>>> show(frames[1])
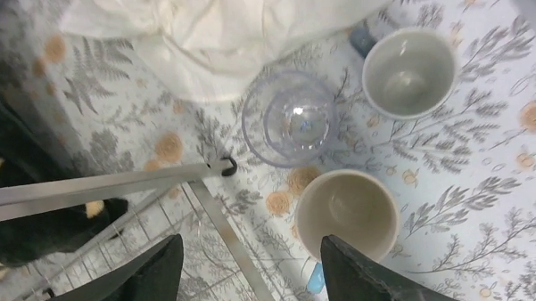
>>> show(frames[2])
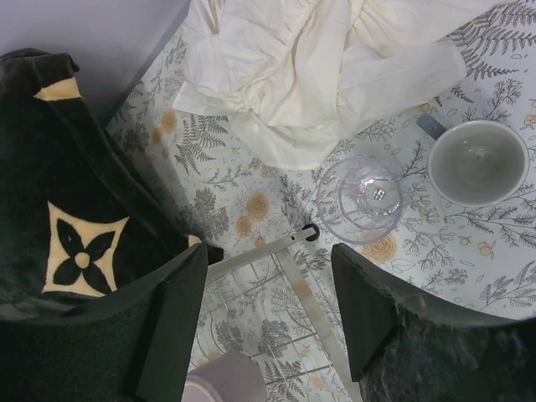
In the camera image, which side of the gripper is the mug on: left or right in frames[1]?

right

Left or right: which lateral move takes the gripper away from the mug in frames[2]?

left

